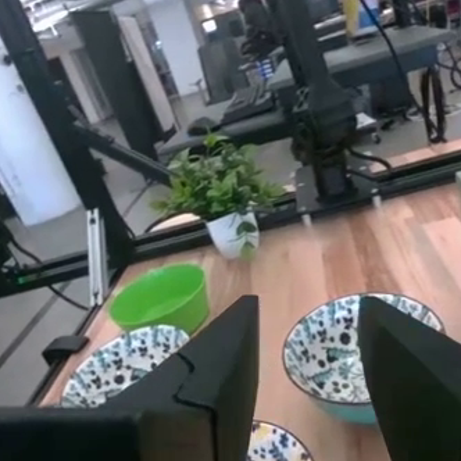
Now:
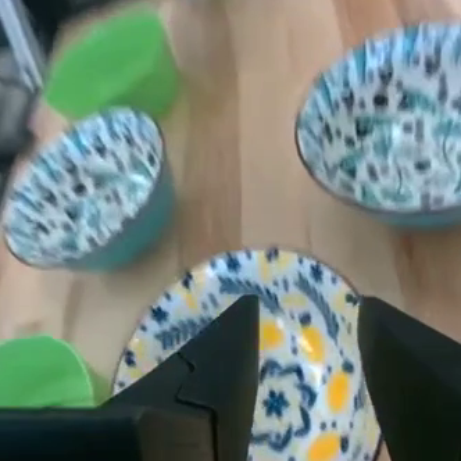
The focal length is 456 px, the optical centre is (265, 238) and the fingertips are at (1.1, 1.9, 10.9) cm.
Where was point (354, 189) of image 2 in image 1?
[321, 394]
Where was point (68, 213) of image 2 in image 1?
[106, 396]
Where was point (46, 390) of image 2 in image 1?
out of view
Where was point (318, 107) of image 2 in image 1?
[300, 336]
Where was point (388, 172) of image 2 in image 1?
[347, 388]
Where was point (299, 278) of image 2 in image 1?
[272, 446]
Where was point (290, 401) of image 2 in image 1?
out of view
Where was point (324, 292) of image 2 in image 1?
[288, 455]
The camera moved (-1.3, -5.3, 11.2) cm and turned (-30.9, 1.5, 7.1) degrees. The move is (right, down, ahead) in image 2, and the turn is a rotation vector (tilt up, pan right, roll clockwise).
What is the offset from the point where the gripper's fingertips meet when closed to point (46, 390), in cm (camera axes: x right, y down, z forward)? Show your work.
In image 1: out of view, so can't triangulate
Depth by eye ≈ 27.8 cm
Right of the camera ≈ -13.5 cm
Down from the camera ≈ 9.4 cm
Offset = (right, down, depth) - fingertips = (-13.5, 9.4, 27.8) - (1.1, 1.9, 10.9) = (-14.6, 7.5, 16.9) cm
Between the fingers? no
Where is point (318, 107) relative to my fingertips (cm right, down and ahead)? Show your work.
In image 1: (300, 336)
Lens distortion: small
Without the rotation = (300, 336) rotated by (30.9, -1.5, -7.1) degrees = (285, 79)
Shift in x = 285 - 318 = -33 px
Pixels from centre = 285 - 265 = 20 px
Depth = (focal length * move right - pixels from centre * move ahead) / shift = (456 * (-1.3) - 20 * 11.2) / (-33) = (-592.8 - 224) / (-33) = -816.8 / (-33) = 24.8 cm
Right of the camera = (x - centre x) * depth / focal length = (318 - 265) * 24.8 / 456 = 2.9 cm
Down from the camera = (y - centre y) * depth / focal length = (107 - 238) * 24.8 / 456 = -7.1 cm
Offset = (right, down, depth) - fingertips = (2.9, -7.1, 24.8) - (1.1, 1.9, 10.9) = (1.8, -9.0, 13.9) cm
Between the fingers? no
